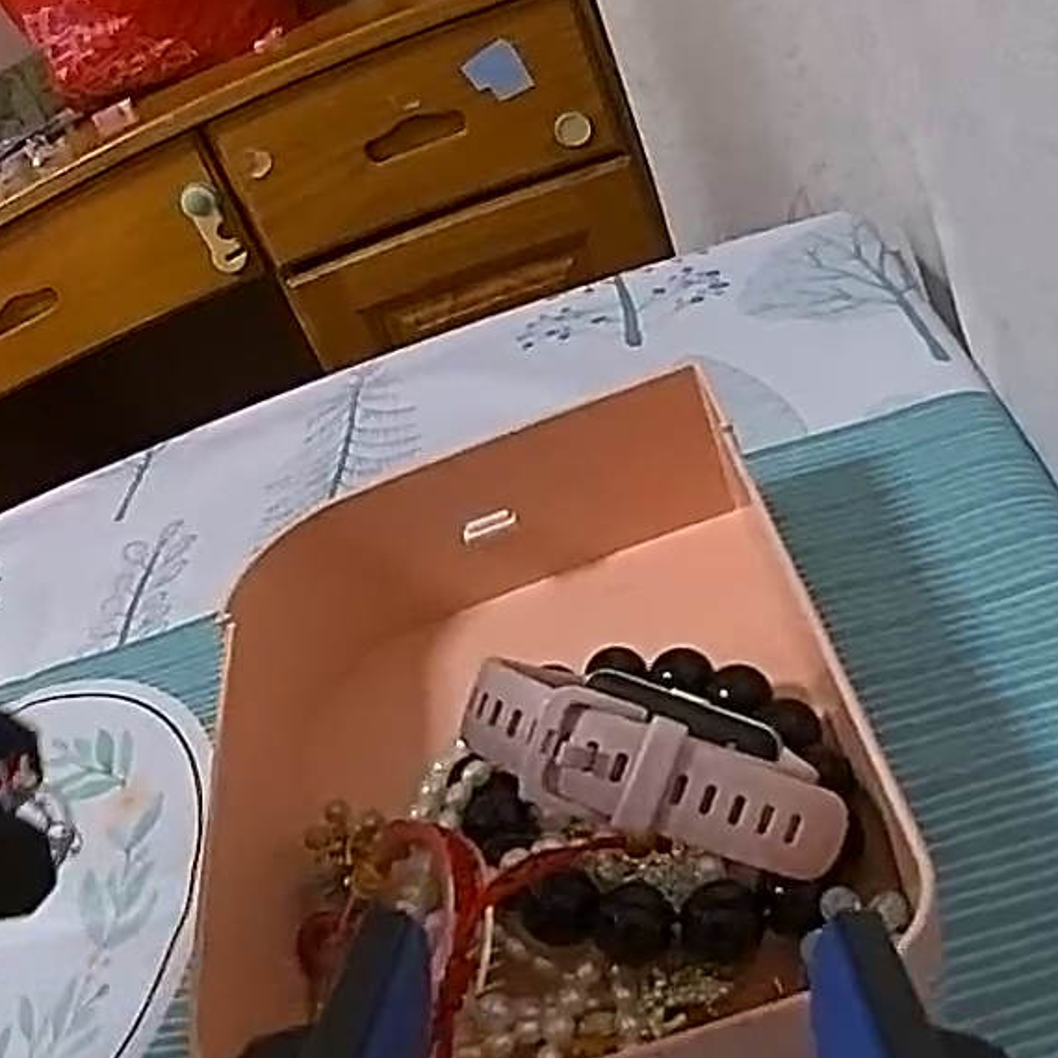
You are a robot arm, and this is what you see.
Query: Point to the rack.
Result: This image doesn't seem to have a rack in it.
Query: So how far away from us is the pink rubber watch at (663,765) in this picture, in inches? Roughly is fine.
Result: 7 inches or so.
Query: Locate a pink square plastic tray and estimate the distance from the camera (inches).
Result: (318,646), 12 inches
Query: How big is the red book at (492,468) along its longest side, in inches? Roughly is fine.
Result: I can't spot any red book.
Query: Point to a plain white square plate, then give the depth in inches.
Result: The camera can't see the plain white square plate from here.
